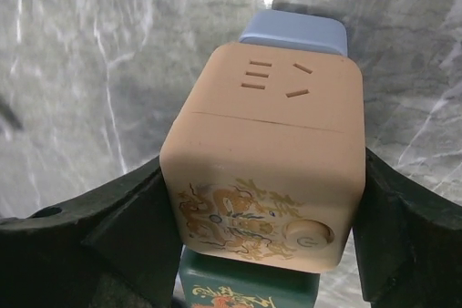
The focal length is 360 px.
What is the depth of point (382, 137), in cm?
18.2
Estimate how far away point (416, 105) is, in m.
0.164
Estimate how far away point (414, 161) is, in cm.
18.3
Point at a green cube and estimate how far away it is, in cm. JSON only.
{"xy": [225, 290], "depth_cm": 14.1}
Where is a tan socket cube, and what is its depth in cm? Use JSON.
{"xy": [261, 156], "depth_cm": 9.7}
